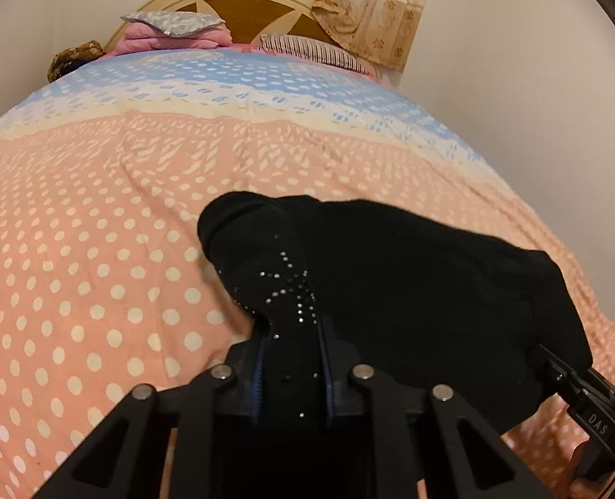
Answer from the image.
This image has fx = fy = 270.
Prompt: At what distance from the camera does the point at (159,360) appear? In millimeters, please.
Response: 113 mm

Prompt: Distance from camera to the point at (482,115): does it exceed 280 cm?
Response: nope

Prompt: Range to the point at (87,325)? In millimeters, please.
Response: 108 mm

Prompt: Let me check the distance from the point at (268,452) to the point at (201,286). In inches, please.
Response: 4.1 in

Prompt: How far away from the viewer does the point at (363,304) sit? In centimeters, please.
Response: 16.0 cm

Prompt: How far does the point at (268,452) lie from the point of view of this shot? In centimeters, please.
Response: 6.8 cm

